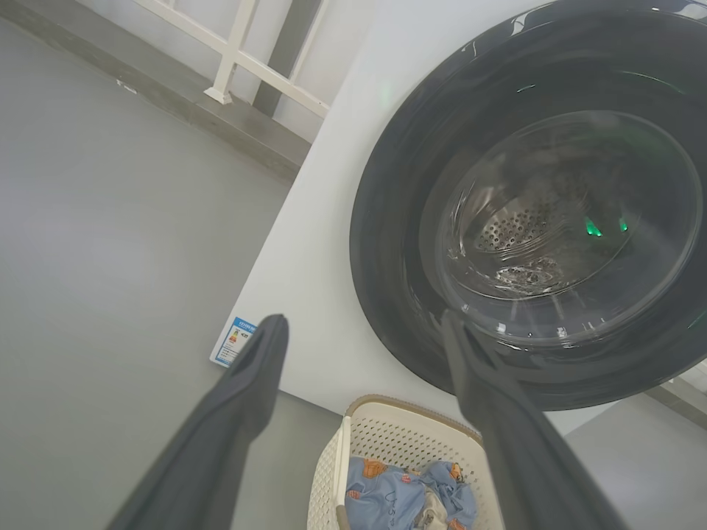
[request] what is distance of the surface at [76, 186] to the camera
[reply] It's roughly 29.2 in from the lens.
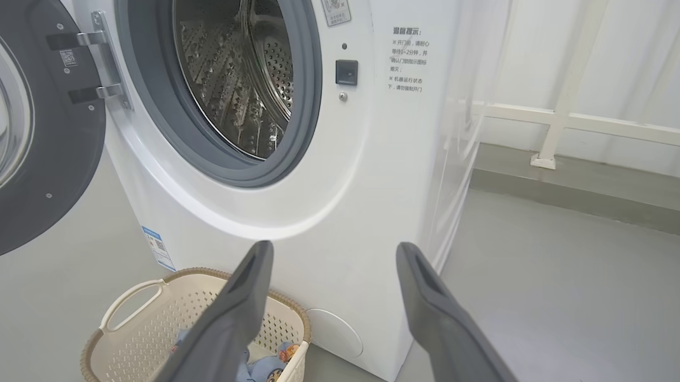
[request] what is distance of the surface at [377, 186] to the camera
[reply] It's roughly 12.6 in from the lens.
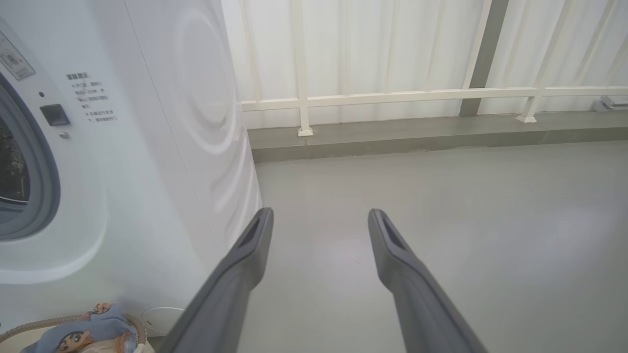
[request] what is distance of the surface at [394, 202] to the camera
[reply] It's roughly 32.6 in from the lens.
